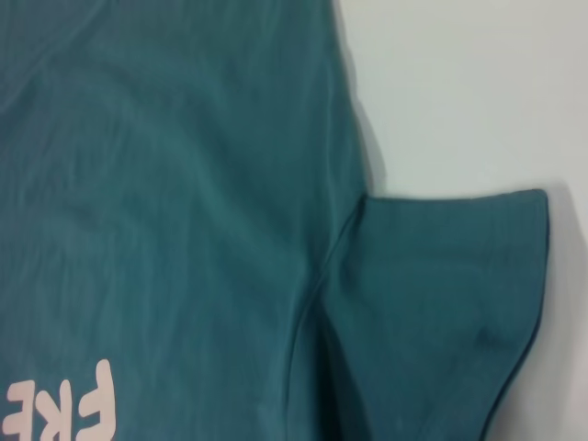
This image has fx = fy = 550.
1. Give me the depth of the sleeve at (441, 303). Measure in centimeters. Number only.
22.5
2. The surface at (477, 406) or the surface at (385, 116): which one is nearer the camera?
surface at (477, 406)
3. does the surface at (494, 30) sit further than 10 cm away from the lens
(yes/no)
yes
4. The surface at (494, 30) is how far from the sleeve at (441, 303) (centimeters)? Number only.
12.5
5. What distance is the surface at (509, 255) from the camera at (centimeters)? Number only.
21.4
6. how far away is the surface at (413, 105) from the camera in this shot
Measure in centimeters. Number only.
26.3
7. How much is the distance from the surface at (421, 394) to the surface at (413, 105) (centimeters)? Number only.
13.0
